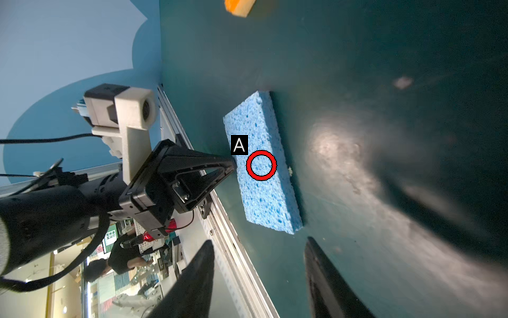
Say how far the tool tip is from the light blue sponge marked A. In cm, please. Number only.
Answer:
7.8
